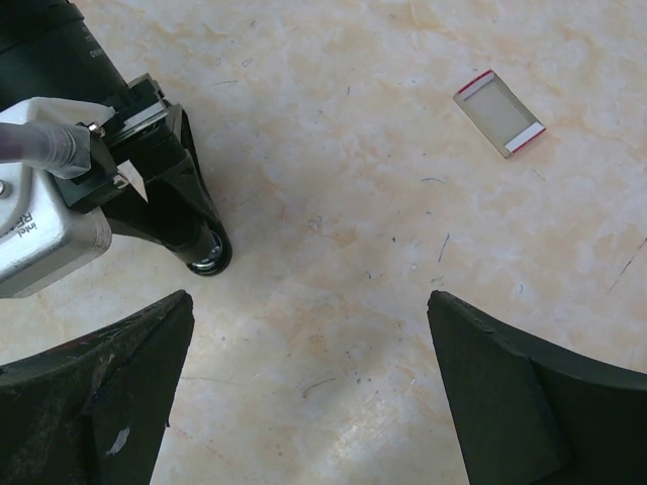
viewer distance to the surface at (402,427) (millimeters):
282
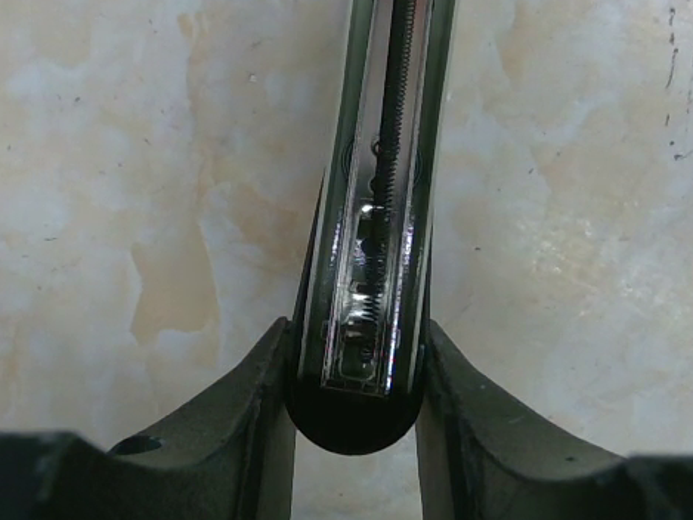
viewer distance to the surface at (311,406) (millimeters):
90
